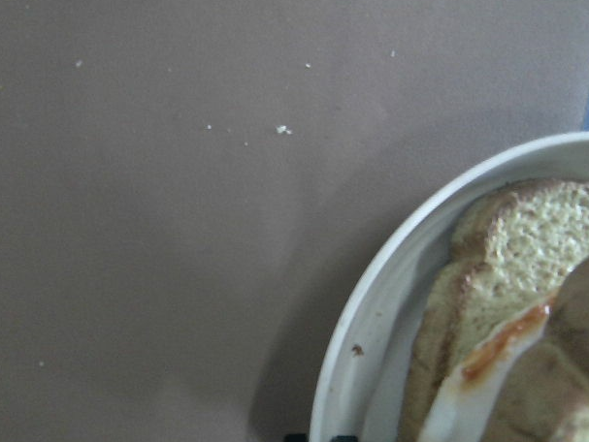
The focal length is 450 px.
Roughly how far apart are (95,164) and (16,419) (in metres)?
0.09

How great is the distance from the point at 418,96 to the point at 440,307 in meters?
0.08

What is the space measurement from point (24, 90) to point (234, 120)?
0.213ft

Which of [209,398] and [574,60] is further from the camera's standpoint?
[574,60]

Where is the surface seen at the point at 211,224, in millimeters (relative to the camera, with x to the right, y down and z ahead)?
(-28, 1, 151)

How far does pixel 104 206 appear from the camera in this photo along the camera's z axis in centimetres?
14.4

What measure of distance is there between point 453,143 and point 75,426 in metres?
0.16

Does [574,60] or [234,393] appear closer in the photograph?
[234,393]

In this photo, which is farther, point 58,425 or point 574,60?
point 574,60

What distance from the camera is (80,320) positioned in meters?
0.14

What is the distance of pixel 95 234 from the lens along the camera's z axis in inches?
5.67

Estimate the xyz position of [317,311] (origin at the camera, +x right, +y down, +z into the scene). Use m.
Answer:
(0.008, 0.032, 0.160)

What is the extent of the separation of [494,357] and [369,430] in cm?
5.8

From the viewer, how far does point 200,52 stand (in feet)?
0.49

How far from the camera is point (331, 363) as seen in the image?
152mm

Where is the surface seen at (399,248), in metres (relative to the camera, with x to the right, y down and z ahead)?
(0.036, 0.010, 0.156)

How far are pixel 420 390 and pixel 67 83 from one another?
0.477 feet

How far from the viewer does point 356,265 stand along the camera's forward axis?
162 mm

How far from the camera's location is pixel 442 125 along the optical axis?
16.7 cm

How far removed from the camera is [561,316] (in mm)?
111

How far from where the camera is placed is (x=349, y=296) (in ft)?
0.53
